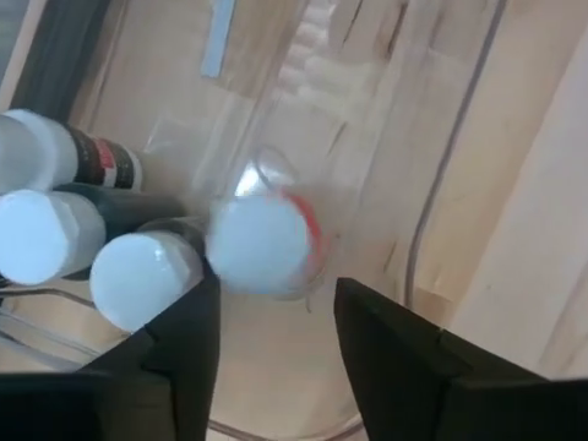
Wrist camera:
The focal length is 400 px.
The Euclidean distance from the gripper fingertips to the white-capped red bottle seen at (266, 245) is 2 cm.
